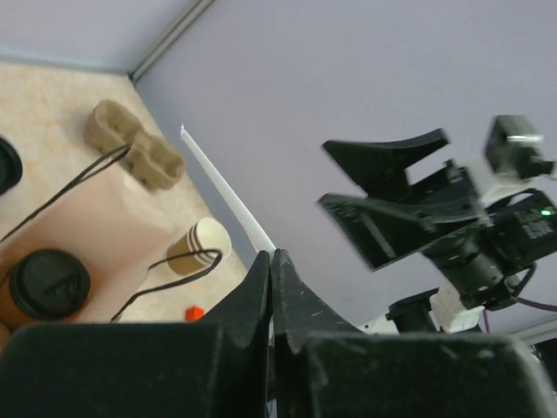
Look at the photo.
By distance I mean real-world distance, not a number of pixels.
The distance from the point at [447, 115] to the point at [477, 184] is 50 cm.
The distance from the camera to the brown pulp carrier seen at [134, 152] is 75 cm.
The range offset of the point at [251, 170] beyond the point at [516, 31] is 27 cm.
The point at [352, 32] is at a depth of 81 cm.
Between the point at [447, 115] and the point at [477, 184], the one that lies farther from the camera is the point at [447, 115].
